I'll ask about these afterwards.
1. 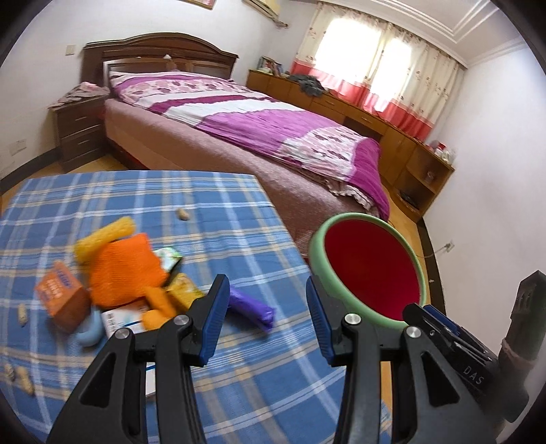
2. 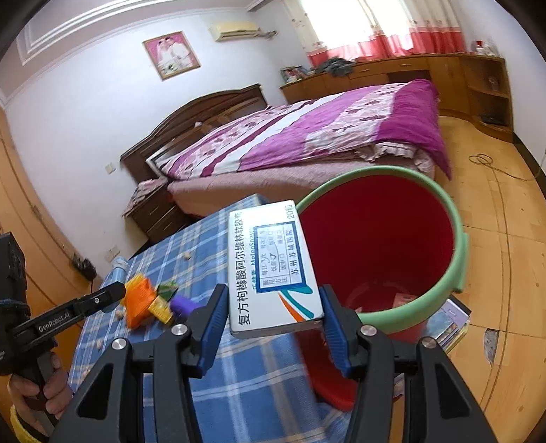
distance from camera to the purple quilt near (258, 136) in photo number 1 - 0.809 m.
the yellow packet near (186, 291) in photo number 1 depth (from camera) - 0.188 m.
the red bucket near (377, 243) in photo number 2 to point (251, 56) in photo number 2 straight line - 3.415 m.
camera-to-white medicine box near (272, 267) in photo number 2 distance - 0.120 m.
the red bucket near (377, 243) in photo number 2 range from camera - 0.367 m.
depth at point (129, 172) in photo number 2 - 1.741 m.
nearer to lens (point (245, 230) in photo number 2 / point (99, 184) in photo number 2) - Point (245, 230) in photo number 2.
